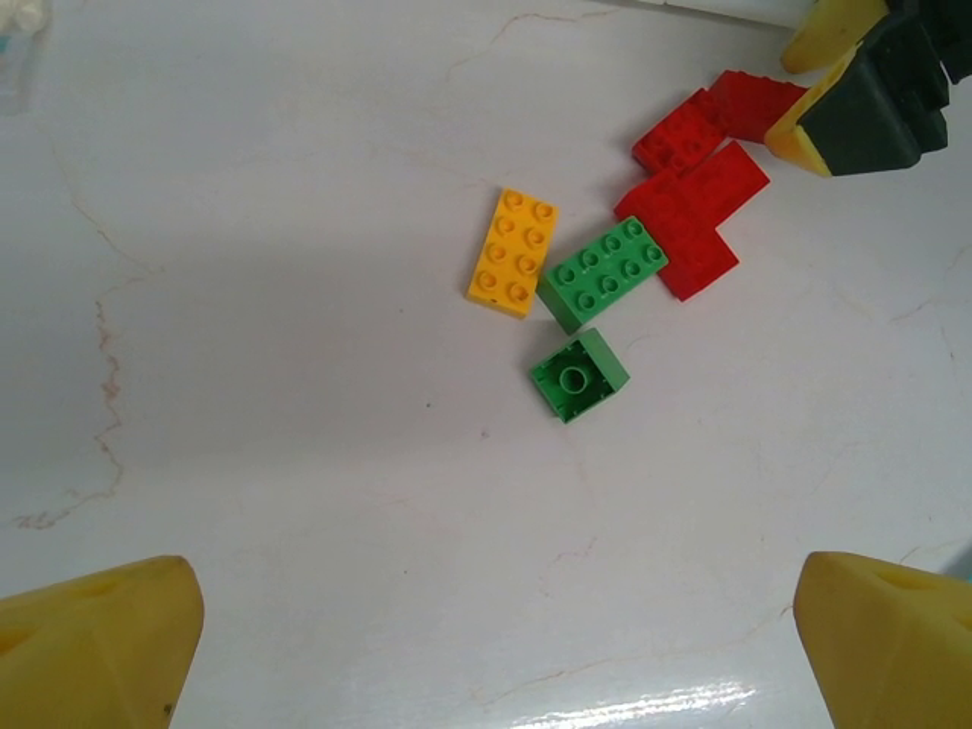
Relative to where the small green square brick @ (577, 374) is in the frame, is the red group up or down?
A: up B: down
A

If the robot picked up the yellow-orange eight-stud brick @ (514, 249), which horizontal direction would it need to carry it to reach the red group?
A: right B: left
A

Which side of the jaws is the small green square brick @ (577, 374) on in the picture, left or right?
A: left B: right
B

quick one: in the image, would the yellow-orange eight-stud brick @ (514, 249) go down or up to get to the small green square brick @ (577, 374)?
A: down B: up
A

